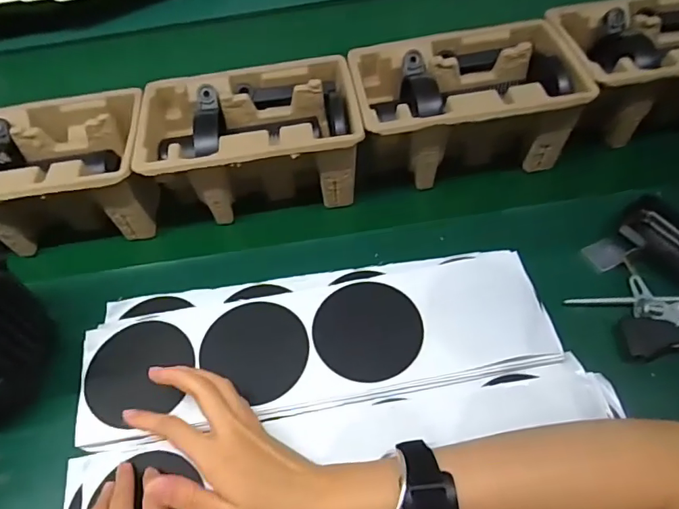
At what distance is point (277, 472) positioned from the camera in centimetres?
32.2

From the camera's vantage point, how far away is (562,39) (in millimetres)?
524

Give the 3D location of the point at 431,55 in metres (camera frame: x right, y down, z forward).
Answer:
(0.099, -0.216, 0.540)

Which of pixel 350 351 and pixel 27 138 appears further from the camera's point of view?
pixel 27 138

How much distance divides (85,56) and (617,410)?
3.622 ft

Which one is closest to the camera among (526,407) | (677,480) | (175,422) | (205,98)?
(677,480)

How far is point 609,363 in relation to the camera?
1.451ft

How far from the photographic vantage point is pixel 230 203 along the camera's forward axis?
544mm

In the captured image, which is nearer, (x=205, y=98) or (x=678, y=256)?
(x=678, y=256)

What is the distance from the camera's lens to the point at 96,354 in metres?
0.433

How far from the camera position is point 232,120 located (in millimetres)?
537

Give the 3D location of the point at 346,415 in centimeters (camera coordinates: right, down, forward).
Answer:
(0.5, 13.1, 39.8)

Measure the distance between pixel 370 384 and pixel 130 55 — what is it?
3.117 feet

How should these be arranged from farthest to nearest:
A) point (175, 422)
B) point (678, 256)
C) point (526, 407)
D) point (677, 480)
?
point (678, 256) → point (526, 407) → point (175, 422) → point (677, 480)

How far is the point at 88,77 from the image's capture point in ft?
3.407

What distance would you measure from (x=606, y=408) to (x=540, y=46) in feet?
1.212

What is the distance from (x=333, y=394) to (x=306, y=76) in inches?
13.53

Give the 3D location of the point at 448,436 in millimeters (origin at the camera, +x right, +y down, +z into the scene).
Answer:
(83, 139, 377)

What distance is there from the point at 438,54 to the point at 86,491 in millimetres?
536

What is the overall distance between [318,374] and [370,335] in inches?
2.25

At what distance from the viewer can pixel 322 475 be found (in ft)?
1.061

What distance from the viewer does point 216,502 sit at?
1.031ft

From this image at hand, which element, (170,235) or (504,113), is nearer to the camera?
(504,113)
